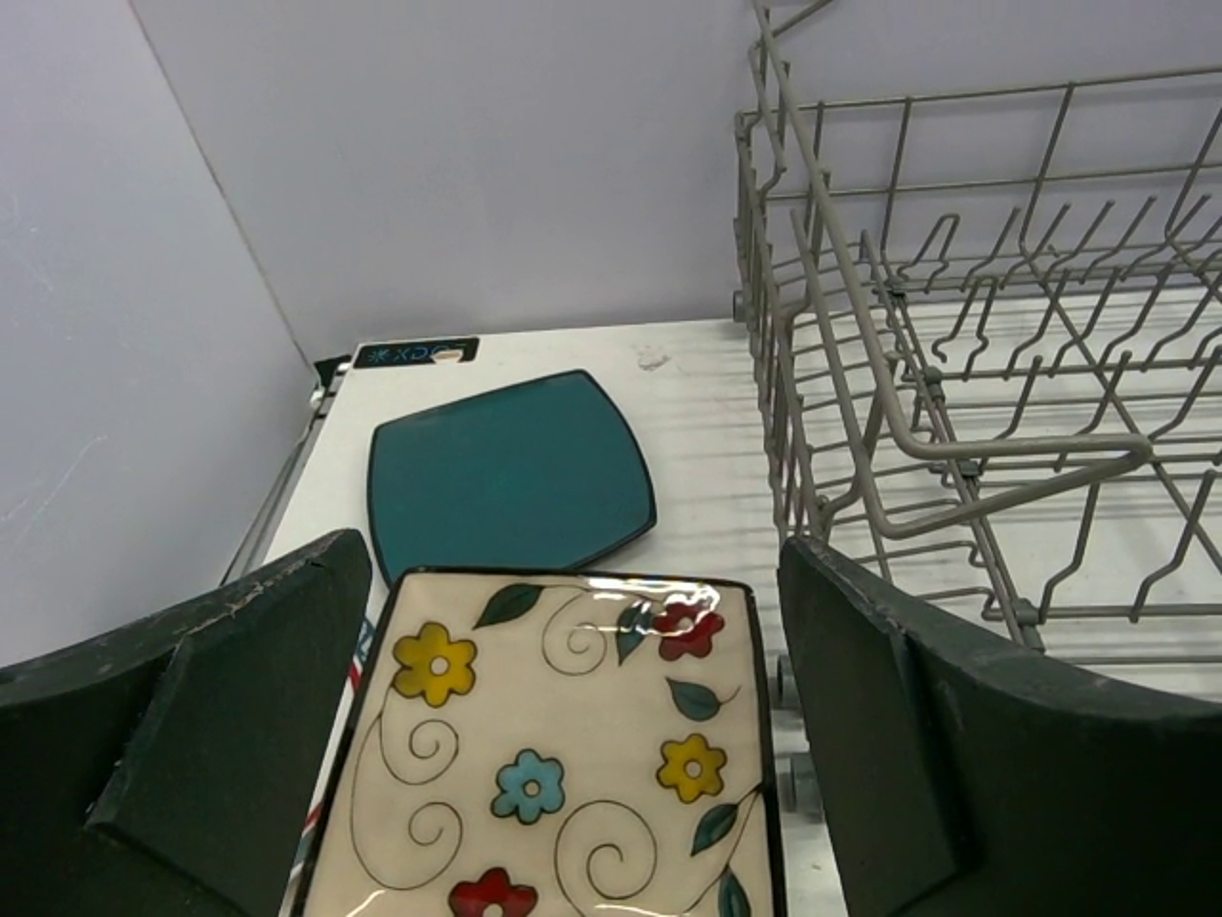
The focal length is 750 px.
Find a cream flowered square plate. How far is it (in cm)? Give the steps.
Position in the image: (554, 763)
Opposite edges: (346, 744), (770, 744)
Size in pixels = 770 - 346 = 424 px
Real size ≈ 21.1 cm
Distance from the camera = focal length × real size / size in pixels = 750 × 21.1 / 424 = 37.3 cm
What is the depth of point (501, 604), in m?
0.428
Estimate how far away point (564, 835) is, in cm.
34.6
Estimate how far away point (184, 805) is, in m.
0.085
